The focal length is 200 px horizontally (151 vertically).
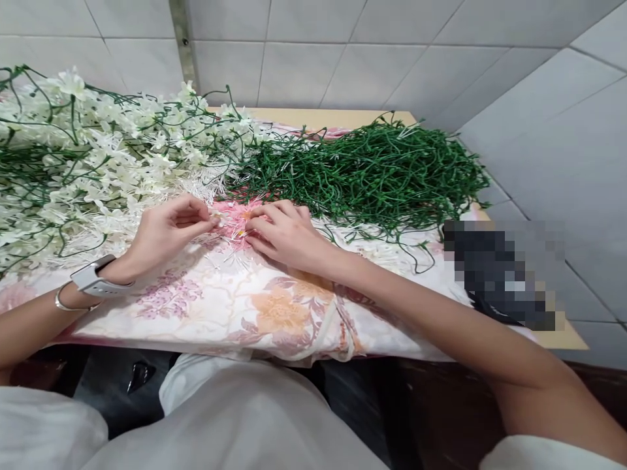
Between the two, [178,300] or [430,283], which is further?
[430,283]

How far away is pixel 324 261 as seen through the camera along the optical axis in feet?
0.774

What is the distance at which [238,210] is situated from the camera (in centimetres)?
29.7

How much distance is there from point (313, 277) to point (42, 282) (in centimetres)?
34.5

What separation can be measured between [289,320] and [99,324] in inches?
8.59

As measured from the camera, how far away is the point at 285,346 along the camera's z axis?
9.16 inches

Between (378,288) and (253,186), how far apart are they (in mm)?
235

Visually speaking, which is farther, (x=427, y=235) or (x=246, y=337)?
(x=427, y=235)

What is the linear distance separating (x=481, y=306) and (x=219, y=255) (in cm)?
31.6

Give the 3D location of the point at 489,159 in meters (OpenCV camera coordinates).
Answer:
(0.374, -0.231, 0.658)

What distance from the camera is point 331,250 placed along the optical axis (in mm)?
244

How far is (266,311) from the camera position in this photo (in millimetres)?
237

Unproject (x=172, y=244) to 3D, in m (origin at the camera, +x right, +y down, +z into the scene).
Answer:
(-0.132, 0.012, 0.168)

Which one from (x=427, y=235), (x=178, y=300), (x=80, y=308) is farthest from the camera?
(x=427, y=235)

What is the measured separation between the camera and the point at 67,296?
122mm

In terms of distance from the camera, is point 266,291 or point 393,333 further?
point 393,333

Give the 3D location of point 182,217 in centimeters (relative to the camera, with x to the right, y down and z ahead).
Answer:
(-14.3, -2.7, 19.9)

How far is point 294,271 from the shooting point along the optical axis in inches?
10.80

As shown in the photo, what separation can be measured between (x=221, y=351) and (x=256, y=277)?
0.241m

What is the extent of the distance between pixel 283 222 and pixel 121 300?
9.11 inches

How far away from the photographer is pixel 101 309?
0.551ft

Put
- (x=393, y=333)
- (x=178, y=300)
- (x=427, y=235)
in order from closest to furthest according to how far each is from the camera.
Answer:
(x=178, y=300) → (x=393, y=333) → (x=427, y=235)

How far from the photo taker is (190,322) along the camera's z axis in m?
0.200
